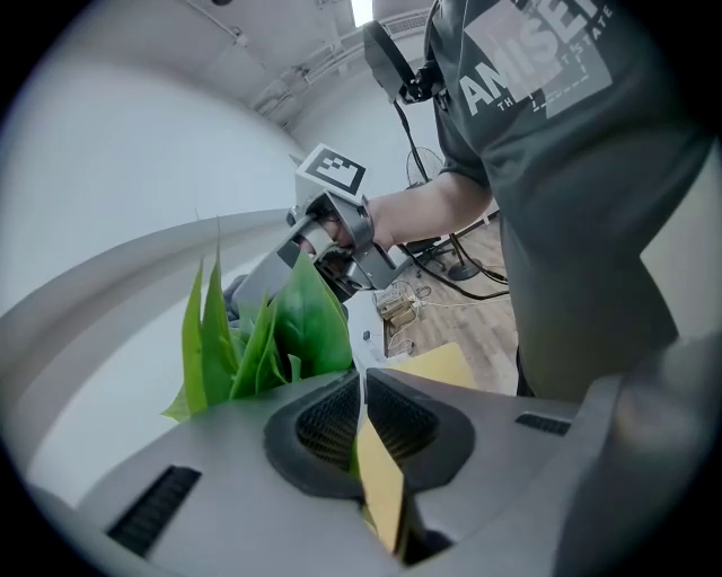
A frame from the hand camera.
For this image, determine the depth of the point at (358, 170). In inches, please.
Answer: 6.3
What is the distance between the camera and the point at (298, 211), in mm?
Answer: 177
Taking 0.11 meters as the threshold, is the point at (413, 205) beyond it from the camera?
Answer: yes
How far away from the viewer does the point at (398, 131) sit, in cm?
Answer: 184.6
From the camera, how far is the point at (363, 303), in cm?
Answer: 164.1
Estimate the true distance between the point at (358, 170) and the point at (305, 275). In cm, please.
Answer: 13.5
